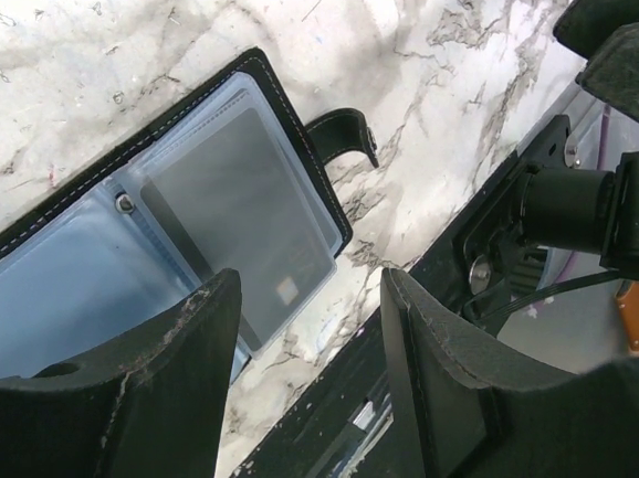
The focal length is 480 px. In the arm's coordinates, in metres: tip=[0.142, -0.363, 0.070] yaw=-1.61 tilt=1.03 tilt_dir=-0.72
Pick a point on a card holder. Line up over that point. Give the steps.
Card holder: at (206, 199)
Where the gripper would land: (229, 257)
Offset right in the image ≈ -0.009 m
Offset up in the image ≈ 0.023 m
Image right, in the arm's axes = (cos(yaw), sin(yaw)) = (cos(-1.61), sin(-1.61)) = (-0.039, -0.999)
Image up, in the arm's axes = (-sin(yaw), cos(yaw)) = (0.999, -0.039)
Move = offset right × image right + offset up × image up = -0.009 × (-0.039, -0.999) + 0.023 × (0.999, -0.039) = (0.023, 0.008) m
New position = tip + move = (0.142, -0.363) + (0.023, 0.008) = (0.165, -0.355) m
Length of the move = √(0.023² + 0.008²) = 0.024 m
Lined up to begin with (within 0.02 m)? 0.024 ≥ 0.02, so no
